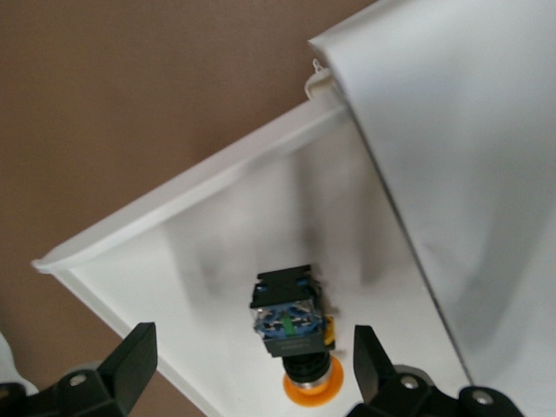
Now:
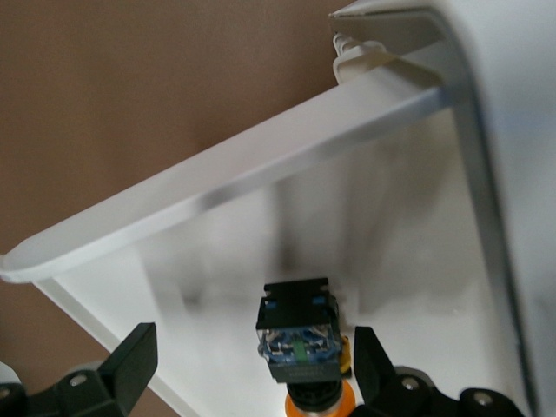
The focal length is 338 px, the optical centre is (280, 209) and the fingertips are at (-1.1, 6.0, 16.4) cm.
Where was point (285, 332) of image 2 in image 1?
[274, 309]
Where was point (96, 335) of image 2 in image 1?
[116, 328]
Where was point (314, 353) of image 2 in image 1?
[301, 327]
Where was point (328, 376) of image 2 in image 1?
[315, 348]
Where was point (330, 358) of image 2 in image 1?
[314, 330]
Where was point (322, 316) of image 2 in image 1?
[305, 294]
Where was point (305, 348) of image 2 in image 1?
[292, 323]
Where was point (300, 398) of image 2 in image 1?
[293, 370]
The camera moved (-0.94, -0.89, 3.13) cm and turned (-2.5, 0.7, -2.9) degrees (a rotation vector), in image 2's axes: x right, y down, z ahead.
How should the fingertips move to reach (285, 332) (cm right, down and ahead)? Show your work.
Same point in image 1: (274, 309)
Lens distortion: small
Without the rotation = (274, 309) rotated by (2.5, -0.7, 2.9) degrees = (265, 293)
Parallax in y = 293 - 332 = -39 px
Pixels from centre = 293 - 209 = 84 px
Depth = (focal length * move down - pixels from centre * move ahead) / parallax = (338 * (-0.89) - 84 * 3.13) / (-39) = (-300.82 - 262.92) / (-39) = -563.74 / (-39) = 14.5 cm
Right of the camera = (x - centre x) * depth / focal length = (285 - 280) * 14.5 / 338 = 0.2 cm
Down from the camera = (y - centre y) * depth / focal length = (332 - 209) * 14.5 / 338 = 5.3 cm
Offset = (right, down, depth) - fingertips = (0.2, 5.3, 14.5) - (-1.1, 6.0, 16.4) = (1.3, -0.7, -1.9) cm
Between the fingers? yes
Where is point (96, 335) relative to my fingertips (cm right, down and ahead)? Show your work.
Same point in image 1: (116, 328)
Lens distortion: small
Without the rotation = (116, 328) rotated by (2.5, -0.7, 2.9) degrees = (108, 304)
Parallax in y = 304 - 335 = -31 px
Pixels from centre = 304 - 209 = 95 px
Depth = (focal length * move down - pixels from centre * move ahead) / parallax = (338 * (-0.89) - 95 * 3.13) / (-31) = (-300.82 - 297.35) / (-31) = -598.17 / (-31) = 19.3 cm
Right of the camera = (x - centre x) * depth / focal length = (96 - 280) * 19.3 / 338 = -10.5 cm
Down from the camera = (y - centre y) * depth / focal length = (335 - 209) * 19.3 / 338 = 7.2 cm
Offset = (right, down, depth) - fingertips = (-10.5, 7.2, 19.3) - (-1.1, 6.0, 16.4) = (-9.4, 1.2, 2.9) cm
Between the fingers? no
